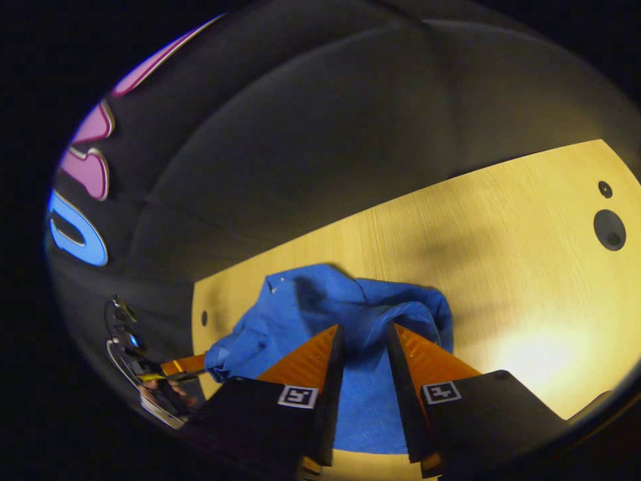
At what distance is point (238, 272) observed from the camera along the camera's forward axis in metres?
0.47

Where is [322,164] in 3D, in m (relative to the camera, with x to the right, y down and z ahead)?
(-0.001, -0.094, 0.222)

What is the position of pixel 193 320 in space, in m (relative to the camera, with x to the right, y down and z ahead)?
(-0.453, 0.299, 0.595)

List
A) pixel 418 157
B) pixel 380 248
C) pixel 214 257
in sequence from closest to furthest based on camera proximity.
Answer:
1. pixel 418 157
2. pixel 380 248
3. pixel 214 257

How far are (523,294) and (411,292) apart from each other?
0.419 ft

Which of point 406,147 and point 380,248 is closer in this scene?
point 406,147

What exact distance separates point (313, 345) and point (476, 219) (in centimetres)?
22.6

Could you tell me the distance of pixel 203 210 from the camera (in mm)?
282

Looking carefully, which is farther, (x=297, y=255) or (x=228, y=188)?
(x=297, y=255)

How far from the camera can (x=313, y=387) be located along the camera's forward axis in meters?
0.07

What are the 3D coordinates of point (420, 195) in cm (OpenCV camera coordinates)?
(13.2, -7.1, 26.0)

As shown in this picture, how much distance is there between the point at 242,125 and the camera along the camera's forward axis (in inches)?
6.29

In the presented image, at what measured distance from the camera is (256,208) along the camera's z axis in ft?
0.96

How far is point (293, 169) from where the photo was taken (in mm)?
226

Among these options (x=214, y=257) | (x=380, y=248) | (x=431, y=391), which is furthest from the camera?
(x=214, y=257)

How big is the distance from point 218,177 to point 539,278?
37.7 centimetres

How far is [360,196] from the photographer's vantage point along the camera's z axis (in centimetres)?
27.9

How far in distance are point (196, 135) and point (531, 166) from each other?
1.305ft

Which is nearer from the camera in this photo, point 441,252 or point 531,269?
point 531,269

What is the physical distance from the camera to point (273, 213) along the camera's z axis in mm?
309

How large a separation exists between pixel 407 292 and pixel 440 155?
187 mm

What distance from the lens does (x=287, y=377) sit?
8.1 cm

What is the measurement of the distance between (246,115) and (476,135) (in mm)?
237
